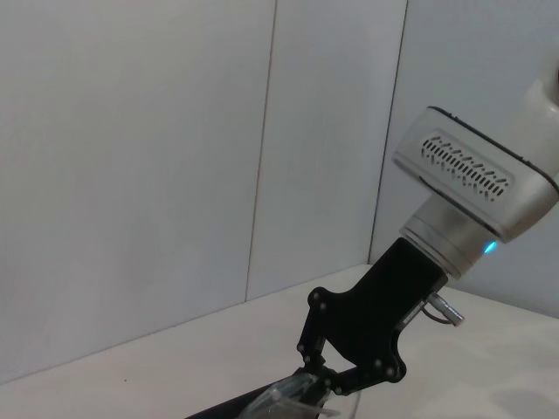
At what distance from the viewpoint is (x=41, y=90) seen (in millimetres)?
482

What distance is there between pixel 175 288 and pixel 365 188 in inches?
18.19

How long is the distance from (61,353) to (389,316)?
36.2cm

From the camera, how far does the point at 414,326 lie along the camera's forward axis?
77.3cm

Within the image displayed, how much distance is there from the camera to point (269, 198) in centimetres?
77.4

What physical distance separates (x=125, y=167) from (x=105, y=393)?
0.23m

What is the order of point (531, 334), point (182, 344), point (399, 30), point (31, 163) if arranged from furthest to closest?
point (399, 30), point (531, 334), point (182, 344), point (31, 163)

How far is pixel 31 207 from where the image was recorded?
499 millimetres

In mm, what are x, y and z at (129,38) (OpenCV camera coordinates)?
(-145, -174, 539)

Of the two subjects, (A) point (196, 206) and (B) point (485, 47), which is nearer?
(A) point (196, 206)

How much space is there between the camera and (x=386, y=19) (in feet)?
2.99

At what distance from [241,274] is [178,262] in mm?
128

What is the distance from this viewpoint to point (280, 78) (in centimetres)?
73.2

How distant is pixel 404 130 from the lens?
3.266 feet

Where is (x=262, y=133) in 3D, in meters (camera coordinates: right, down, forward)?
(-0.016, -0.107, 0.730)

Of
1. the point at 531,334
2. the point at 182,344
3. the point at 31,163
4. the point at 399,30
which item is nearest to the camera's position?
the point at 31,163

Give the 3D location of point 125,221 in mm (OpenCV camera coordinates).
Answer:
(-162, 10, 584)

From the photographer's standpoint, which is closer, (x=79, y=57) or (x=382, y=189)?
(x=79, y=57)

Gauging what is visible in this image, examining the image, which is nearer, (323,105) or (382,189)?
(323,105)

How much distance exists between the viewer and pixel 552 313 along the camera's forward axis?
2.941 ft

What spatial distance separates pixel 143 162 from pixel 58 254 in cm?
13.1

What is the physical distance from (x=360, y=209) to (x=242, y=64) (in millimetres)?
426

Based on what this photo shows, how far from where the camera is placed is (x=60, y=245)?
0.53 meters
